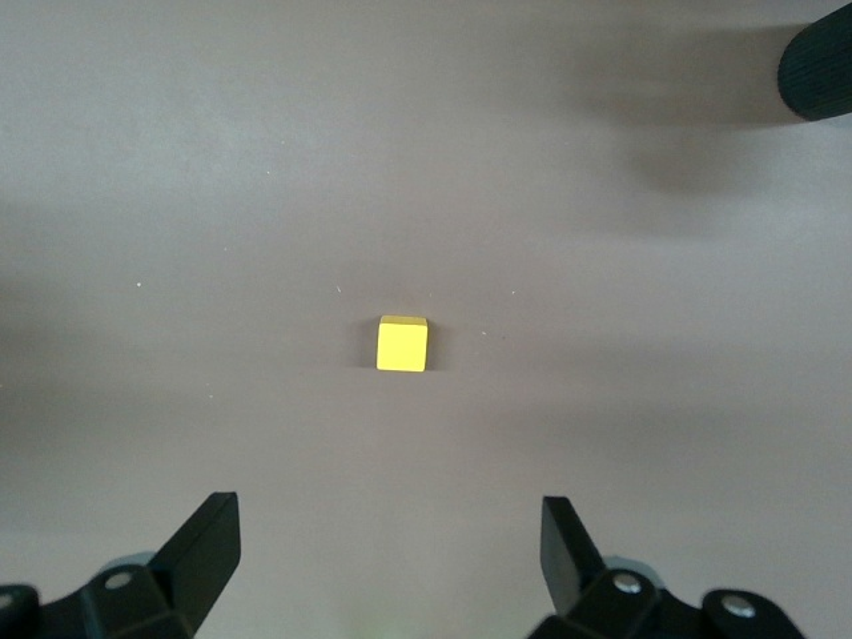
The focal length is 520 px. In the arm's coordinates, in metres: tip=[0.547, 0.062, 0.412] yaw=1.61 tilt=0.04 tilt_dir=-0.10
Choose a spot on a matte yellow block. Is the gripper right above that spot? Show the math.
Matte yellow block: pixel (404, 336)
Where the gripper would land: (417, 319)
Error right in the picture ~ -0.014 m
Error up in the picture ~ -0.013 m
Picture right, in the arm's axes = (cos(yaw), sin(yaw)) = (cos(1.61), sin(1.61)) = (-0.039, 0.999)
Picture up, in the arm's axes = (-sin(yaw), cos(yaw)) = (-0.999, -0.039)
Move = error right * picture right + error up * picture up = -0.014 * (-0.039, 0.999) + (-0.013) * (-0.999, -0.039) = (0.014, -0.013) m
New position = tip + move = (0.547, 0.062) + (0.014, -0.013) = (0.561, 0.049) m
Distance to move = sqrt(0.014**2 + (-0.013)**2) = 0.019 m
Lined up (within 0.02 m)? 0.019 < 0.02, so yes
